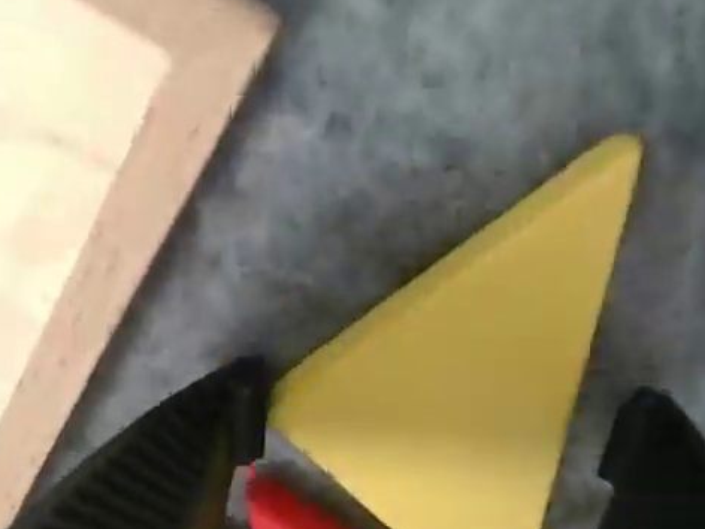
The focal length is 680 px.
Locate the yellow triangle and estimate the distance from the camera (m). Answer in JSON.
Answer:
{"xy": [496, 336], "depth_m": 0.101}

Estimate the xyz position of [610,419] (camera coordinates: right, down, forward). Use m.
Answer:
(0.044, 0.026, 0.121)

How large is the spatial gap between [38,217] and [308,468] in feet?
0.220

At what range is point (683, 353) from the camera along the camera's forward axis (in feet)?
0.370

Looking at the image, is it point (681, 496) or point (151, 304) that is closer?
point (681, 496)

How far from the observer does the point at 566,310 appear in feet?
0.323

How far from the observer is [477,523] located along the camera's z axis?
0.376 feet

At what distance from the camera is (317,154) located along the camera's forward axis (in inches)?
3.84

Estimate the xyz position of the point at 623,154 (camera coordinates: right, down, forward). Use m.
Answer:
(0.034, -0.014, 0.088)

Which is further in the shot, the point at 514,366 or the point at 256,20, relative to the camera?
the point at 514,366

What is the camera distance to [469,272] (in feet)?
0.316

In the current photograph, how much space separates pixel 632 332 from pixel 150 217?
0.076m

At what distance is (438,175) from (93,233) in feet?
0.166

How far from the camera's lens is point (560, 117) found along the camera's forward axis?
0.308ft

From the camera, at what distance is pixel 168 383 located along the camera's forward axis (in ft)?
0.391

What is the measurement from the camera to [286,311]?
0.365ft

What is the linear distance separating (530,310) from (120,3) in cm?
6.8
